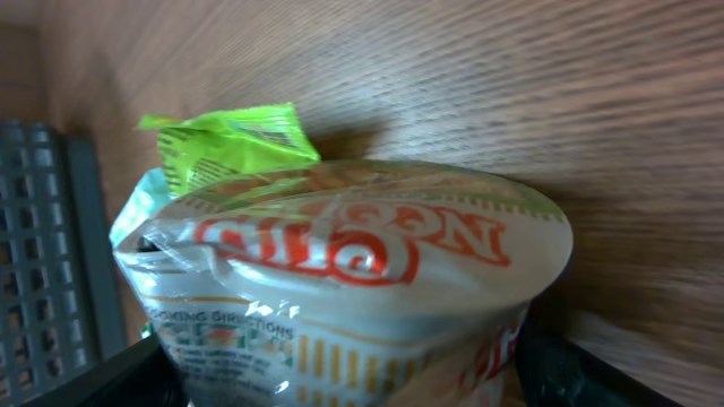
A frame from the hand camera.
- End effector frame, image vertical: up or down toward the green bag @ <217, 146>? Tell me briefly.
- Up, as the camera sees it.
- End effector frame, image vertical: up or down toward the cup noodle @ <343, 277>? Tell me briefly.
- Up, as the camera sees it.
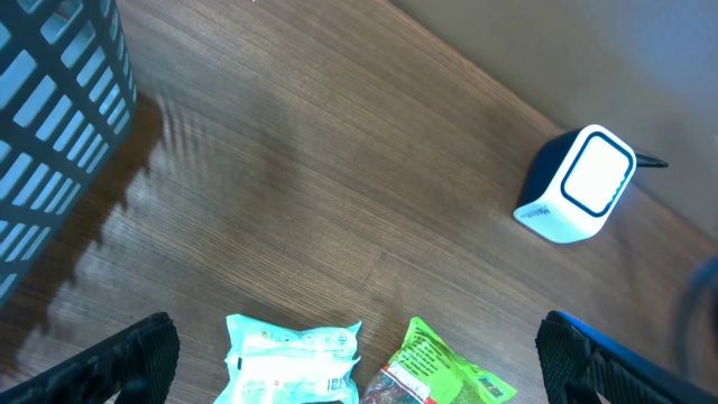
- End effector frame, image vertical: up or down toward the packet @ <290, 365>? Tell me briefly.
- Down, as the camera sees it.
